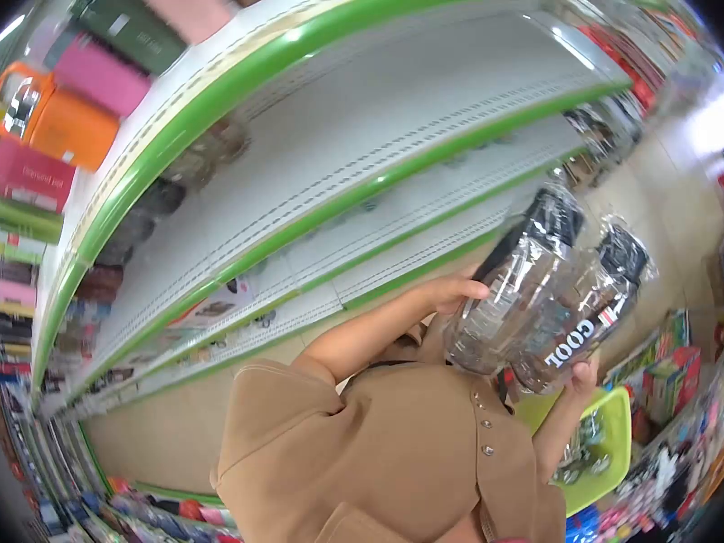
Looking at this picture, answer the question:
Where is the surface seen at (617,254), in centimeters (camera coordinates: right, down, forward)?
(27.3, -1.8, 20.0)

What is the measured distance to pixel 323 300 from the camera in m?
1.266

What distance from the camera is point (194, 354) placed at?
4.286 ft

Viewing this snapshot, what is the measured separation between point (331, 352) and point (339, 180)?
0.979ft

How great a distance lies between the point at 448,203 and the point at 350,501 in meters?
0.837

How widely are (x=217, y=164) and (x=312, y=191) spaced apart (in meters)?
0.272

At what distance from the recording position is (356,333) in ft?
1.231

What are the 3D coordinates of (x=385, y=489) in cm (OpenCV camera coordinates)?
(1.7, 14.7, 14.5)

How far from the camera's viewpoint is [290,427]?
0.159m

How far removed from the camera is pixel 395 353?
17.96 inches

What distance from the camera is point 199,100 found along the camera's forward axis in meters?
0.171

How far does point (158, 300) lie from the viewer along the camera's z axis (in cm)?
57.8

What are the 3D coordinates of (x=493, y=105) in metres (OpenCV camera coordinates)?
(0.256, -0.319, 0.422)

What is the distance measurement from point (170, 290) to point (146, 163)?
485 mm

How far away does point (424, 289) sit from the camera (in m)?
0.352

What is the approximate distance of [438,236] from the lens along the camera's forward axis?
1.177m
